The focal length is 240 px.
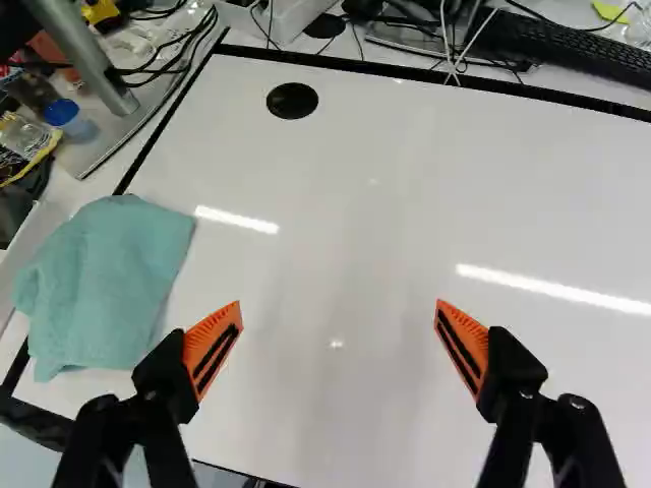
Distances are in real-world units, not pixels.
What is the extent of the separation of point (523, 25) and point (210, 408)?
0.769 m

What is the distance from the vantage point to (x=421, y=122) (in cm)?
39.0

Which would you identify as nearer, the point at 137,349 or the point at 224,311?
the point at 224,311

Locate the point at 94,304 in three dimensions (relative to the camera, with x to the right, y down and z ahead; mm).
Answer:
(-235, 50, 234)

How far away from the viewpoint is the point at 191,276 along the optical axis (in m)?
0.280

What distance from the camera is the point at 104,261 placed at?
24.7cm

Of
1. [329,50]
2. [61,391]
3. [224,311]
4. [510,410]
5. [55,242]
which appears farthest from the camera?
[329,50]

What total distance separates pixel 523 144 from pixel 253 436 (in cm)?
52.3

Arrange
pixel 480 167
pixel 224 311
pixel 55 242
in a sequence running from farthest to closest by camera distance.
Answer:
pixel 480 167 → pixel 55 242 → pixel 224 311

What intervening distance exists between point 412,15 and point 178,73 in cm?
48.0

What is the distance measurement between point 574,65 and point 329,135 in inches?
19.79

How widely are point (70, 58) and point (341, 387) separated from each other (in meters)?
0.607

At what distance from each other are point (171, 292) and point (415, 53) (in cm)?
56.6

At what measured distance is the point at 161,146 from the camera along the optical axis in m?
0.368

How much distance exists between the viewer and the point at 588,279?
29.0 cm

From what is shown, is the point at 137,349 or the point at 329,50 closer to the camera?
the point at 137,349

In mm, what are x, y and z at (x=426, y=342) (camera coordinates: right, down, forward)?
(99, 95, 258)

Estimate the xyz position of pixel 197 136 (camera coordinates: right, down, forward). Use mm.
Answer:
(-211, -181, 376)

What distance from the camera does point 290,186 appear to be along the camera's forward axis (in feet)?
1.108

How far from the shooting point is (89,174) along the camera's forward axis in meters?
0.406

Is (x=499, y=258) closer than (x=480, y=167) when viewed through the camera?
Yes

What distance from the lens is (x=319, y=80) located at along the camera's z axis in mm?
426

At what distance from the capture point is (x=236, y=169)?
1.149 feet
